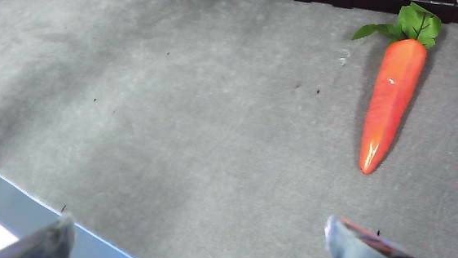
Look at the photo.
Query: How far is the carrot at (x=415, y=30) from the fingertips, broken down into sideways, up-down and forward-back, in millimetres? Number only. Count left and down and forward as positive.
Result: [-219, -55, 285]
